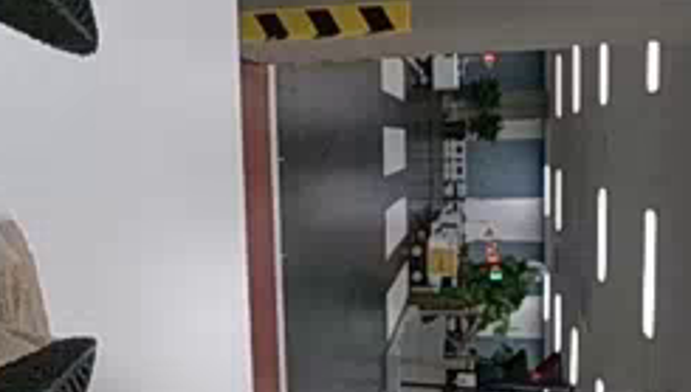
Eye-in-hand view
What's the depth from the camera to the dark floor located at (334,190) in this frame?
4.46 m.
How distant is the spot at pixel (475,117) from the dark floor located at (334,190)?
7.80 m.
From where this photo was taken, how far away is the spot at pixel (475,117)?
11.69 m.
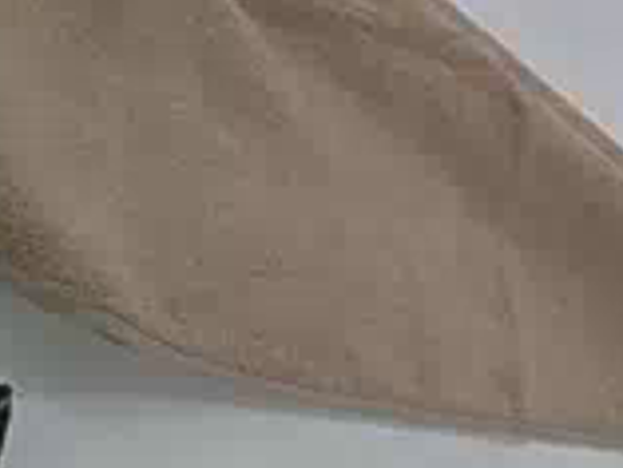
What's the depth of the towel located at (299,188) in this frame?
0.33 m.
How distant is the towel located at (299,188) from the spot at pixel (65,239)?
0.10 m.
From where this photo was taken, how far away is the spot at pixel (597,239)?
0.39 m.
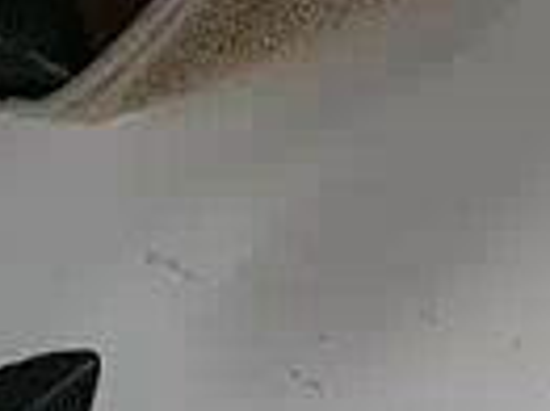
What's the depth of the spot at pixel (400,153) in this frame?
0.23 m.
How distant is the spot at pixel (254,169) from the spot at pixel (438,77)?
0.05 m.
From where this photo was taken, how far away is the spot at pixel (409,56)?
0.23 m.
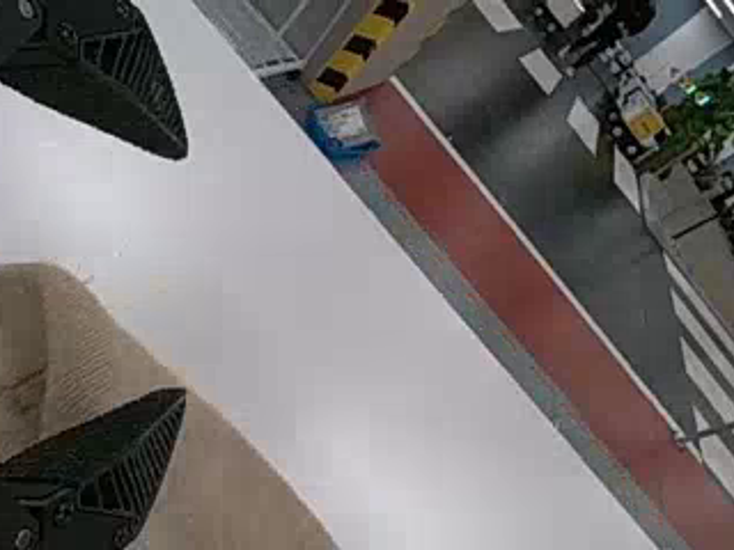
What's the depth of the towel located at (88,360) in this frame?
0.22 m.
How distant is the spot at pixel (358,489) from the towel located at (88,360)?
0.18 m.
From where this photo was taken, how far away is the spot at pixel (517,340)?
2.30 m.
